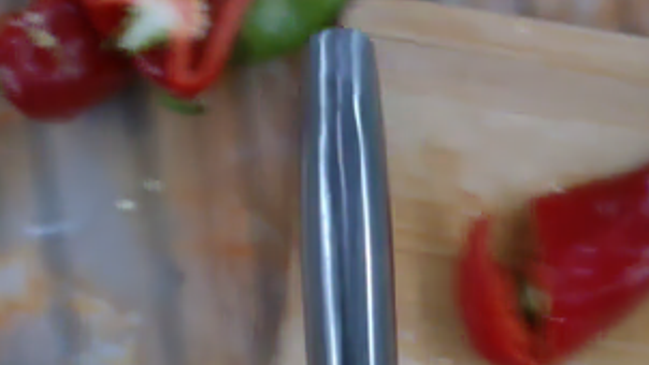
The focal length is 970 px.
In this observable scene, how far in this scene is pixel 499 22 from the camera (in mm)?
395

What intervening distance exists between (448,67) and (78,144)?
0.15 m

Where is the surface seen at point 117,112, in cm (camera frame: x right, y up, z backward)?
(-8.3, 2.8, -39.6)

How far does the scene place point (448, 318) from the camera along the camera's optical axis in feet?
1.21

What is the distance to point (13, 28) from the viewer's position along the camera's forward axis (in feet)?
1.16

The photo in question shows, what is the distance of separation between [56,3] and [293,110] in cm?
9.8

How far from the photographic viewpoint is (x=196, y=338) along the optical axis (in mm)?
382

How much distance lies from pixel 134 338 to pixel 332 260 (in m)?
0.24

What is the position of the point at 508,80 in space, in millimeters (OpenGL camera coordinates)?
(73, 40, -384)

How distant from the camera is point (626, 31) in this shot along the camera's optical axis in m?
0.40

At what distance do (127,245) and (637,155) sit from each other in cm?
20.4

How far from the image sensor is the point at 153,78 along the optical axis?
36.1 centimetres

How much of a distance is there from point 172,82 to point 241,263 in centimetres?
7.8

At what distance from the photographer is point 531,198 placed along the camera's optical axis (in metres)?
0.37

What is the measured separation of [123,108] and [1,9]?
0.06 m

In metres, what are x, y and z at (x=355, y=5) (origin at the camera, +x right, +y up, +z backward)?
(0.013, 0.072, -0.401)

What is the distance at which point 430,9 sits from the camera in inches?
15.71

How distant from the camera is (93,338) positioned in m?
0.38
